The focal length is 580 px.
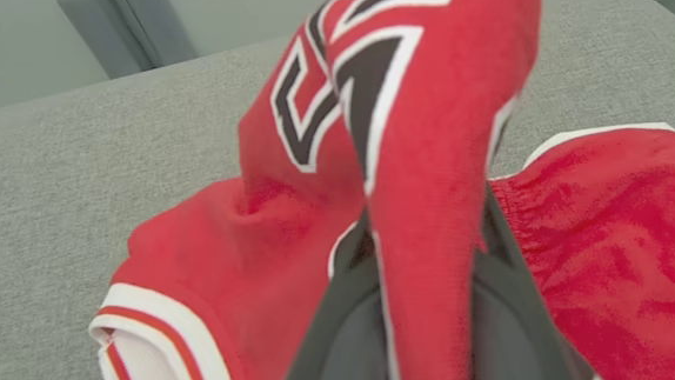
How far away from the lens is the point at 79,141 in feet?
1.12

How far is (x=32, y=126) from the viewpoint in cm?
35.8

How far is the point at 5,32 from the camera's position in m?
0.70

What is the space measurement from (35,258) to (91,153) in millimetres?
65

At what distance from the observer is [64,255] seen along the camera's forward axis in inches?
11.50

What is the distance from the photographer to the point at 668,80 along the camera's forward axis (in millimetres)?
301

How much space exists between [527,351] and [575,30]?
32.6 centimetres

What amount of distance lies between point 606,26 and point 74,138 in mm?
322

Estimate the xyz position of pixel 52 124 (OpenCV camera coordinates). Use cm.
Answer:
(-16.5, -3.9, 35.6)

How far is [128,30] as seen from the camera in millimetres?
729

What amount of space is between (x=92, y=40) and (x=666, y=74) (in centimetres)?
64.6

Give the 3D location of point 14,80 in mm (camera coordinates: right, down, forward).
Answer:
(-397, -137, 755)

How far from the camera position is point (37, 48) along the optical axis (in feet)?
2.38

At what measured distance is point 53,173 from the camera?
1.076 ft
